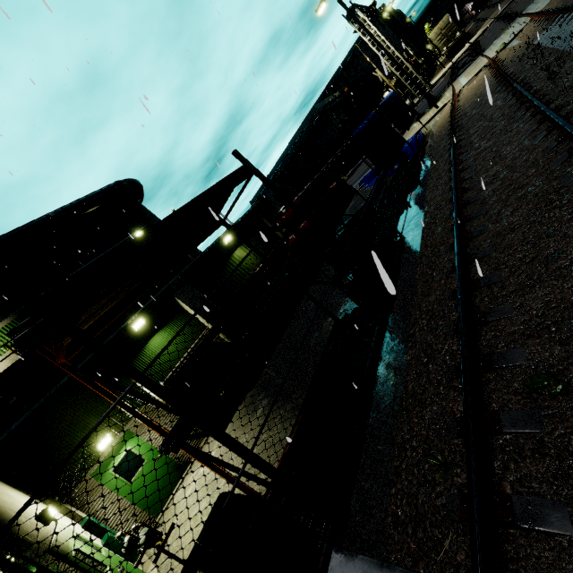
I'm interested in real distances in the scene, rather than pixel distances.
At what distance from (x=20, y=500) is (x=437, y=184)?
1372cm

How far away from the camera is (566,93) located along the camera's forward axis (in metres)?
6.32

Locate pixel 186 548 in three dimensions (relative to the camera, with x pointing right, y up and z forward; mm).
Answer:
(-2240, -5877, 6430)

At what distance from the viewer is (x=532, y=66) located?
9.46 metres

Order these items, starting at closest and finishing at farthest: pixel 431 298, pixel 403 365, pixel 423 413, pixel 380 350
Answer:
pixel 423 413 → pixel 403 365 → pixel 431 298 → pixel 380 350

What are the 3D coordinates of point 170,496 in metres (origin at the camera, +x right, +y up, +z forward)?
(-3.83, -6.93, 9.46)

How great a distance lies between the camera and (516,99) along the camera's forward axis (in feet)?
27.4

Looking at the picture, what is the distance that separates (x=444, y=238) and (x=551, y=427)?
180 inches

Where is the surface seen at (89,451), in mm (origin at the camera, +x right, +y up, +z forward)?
(-6153, -5149, 8930)

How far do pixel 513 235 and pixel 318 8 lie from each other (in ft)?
70.0

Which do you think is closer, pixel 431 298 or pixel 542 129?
pixel 431 298

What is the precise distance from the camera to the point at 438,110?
1842 cm

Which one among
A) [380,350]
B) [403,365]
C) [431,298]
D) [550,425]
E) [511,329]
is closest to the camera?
[550,425]

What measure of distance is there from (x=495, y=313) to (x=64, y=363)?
6210 mm

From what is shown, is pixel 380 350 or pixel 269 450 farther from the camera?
pixel 269 450

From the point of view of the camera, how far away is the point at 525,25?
14.9 meters

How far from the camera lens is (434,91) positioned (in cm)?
2969

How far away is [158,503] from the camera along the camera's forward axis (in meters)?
9.21

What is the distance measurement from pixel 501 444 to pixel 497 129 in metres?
8.99

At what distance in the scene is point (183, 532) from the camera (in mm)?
7070

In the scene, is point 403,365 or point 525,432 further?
point 403,365

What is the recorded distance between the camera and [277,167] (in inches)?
2050

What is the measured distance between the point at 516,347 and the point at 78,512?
11.3m
